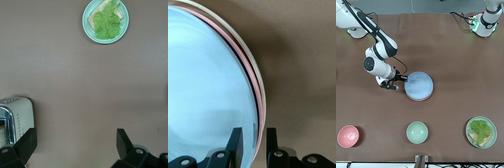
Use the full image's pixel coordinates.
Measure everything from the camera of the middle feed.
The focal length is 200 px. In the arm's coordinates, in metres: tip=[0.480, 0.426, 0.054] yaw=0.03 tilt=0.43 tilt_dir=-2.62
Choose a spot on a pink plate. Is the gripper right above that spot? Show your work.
Pink plate: at (240, 51)
Going straight down, the gripper lands at: (260, 130)
Error right in the picture: about -0.020 m
Error up in the picture: about 0.068 m
Picture right, in the arm's axes = (cos(yaw), sin(yaw)) = (cos(0.03), sin(0.03)) = (1.000, 0.030)
Picture up, in the arm's axes = (-sin(yaw), cos(yaw)) = (-0.030, 1.000)
Move = error right * picture right + error up * picture up = -0.020 * (1.000, 0.030) + 0.068 * (-0.030, 1.000) = (-0.022, 0.067) m
Goal = tip + move = (0.480, 0.426) + (-0.022, 0.067) = (0.458, 0.493) m
Distance to move = sqrt((-0.022)^2 + 0.067^2) = 0.071 m
Lined up (within 0.02 m)? 0.071 >= 0.02, so no
